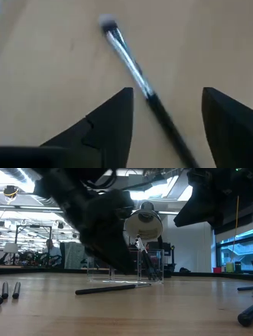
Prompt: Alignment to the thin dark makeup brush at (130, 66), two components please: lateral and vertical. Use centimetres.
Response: 1.5 centimeters to the left, then 0.2 centimeters up

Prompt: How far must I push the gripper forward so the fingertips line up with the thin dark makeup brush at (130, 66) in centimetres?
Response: 3.4 centimeters

